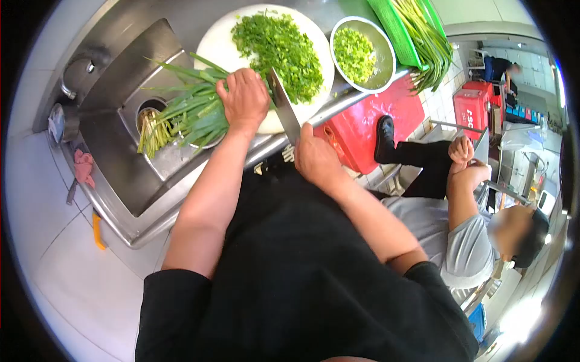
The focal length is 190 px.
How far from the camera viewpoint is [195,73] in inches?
13.41

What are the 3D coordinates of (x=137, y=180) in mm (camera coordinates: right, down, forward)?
(-711, 44, 649)

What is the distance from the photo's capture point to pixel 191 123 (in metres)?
0.379

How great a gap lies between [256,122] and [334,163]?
190 millimetres

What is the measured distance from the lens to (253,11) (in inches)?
13.38

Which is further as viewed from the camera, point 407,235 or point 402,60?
point 402,60

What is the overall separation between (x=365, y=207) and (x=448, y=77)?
9.790ft

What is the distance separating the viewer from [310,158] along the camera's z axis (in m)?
0.367

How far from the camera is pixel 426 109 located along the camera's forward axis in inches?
69.82

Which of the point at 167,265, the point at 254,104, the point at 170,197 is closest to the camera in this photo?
the point at 167,265

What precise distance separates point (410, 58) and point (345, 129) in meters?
0.480

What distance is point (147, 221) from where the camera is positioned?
0.510 meters

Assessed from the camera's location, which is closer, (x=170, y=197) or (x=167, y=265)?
(x=167, y=265)

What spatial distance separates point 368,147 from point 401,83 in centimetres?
49.8

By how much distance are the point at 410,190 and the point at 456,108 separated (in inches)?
97.11

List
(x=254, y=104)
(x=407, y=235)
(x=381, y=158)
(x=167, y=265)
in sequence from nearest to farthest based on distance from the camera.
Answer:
1. (x=167, y=265)
2. (x=407, y=235)
3. (x=254, y=104)
4. (x=381, y=158)

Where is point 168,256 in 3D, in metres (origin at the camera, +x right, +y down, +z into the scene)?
(-0.162, 0.114, 0.190)

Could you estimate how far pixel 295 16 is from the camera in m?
0.370

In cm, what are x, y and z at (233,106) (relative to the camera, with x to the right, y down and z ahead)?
(-12.5, -14.2, 37.8)

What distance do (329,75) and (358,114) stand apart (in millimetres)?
519

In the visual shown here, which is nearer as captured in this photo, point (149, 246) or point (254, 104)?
point (254, 104)

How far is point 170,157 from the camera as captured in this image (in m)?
0.795

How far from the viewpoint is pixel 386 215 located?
316 mm
